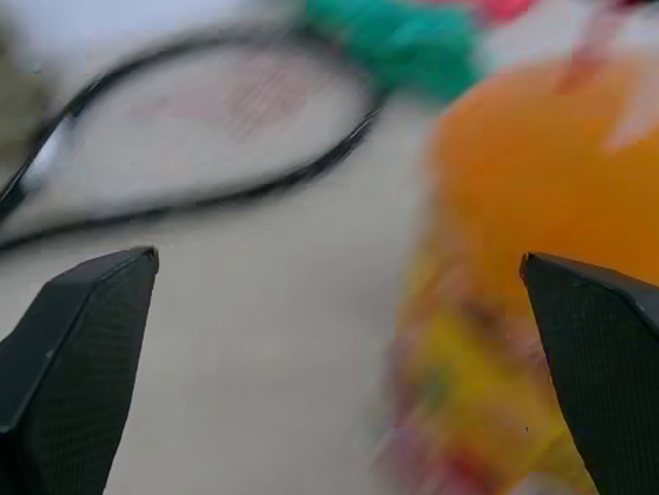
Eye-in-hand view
Operator: The surface at <643, 386> vs the surface at <355, 144>, which is nearer the lens?
A) the surface at <643, 386>
B) the surface at <355, 144>
Robot: A
Operator: The surface at <67, 327> vs the surface at <368, 104>, which is nearer the lens?
A) the surface at <67, 327>
B) the surface at <368, 104>
Robot: A
Operator: The surface at <101, 414> vs the surface at <339, 150>, which is nearer the lens?
A) the surface at <339, 150>
B) the surface at <101, 414>
Robot: B
